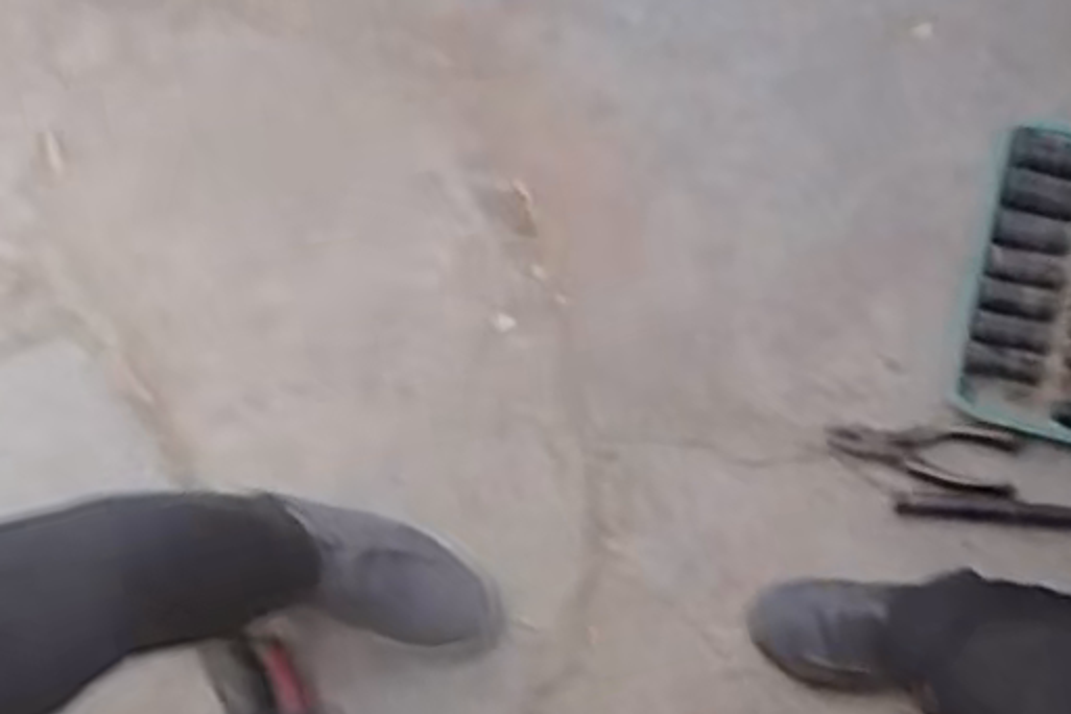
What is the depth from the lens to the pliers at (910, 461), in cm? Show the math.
Edge pixels: (827, 427), (1013, 453)
Real size across the line of sight: about 18.4 cm
Size in the image = sqrt((1013 - 827)^2 + (453 - 427)^2) = 188 px
Focal length: about 1310 px
Depth = focal length * real size / size in the image = 1310 * 18.4 / 188 = 128.2 cm
